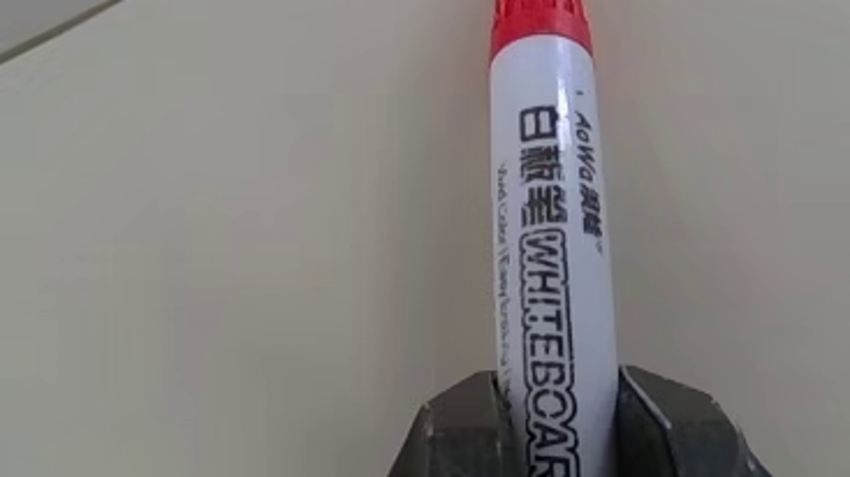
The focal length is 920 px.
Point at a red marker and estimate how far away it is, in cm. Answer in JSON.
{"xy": [545, 332], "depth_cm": 9.3}
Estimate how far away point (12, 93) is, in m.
0.138
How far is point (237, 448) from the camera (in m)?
0.108
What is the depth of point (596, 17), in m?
0.130
